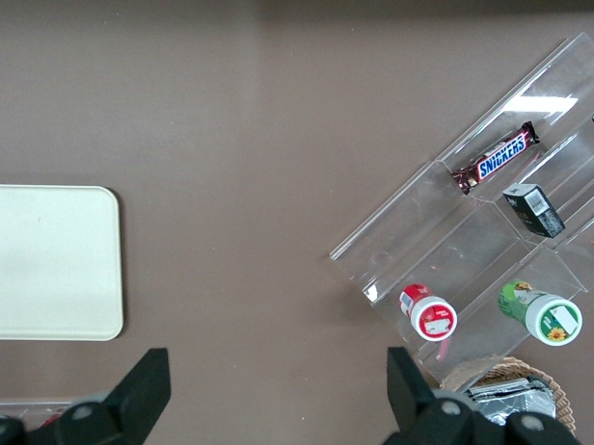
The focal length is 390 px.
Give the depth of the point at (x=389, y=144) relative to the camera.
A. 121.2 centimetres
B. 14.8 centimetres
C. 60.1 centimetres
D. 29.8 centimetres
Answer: C
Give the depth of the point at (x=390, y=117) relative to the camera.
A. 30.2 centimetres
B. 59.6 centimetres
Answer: B
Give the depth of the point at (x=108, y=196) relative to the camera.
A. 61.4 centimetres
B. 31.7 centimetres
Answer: A
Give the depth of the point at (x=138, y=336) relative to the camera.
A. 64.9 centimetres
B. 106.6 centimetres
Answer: A
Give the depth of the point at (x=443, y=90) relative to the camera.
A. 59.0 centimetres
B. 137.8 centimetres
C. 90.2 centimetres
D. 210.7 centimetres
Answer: A
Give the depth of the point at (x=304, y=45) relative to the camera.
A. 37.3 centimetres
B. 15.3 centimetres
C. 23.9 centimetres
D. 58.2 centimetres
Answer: D
